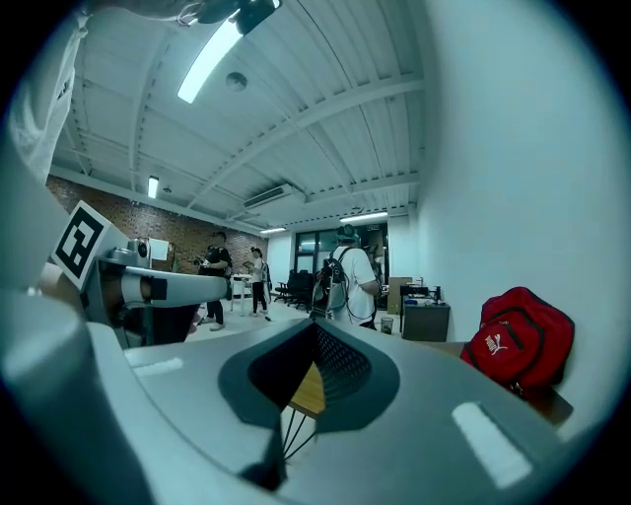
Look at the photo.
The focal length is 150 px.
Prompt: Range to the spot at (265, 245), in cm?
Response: About 571.7 cm.

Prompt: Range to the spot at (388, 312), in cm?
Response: About 326.2 cm.

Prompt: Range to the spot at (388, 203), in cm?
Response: About 359.5 cm.

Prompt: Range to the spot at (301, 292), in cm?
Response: About 407.6 cm.

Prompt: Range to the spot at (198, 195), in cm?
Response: About 302.2 cm.

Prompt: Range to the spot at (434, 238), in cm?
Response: About 180.1 cm.

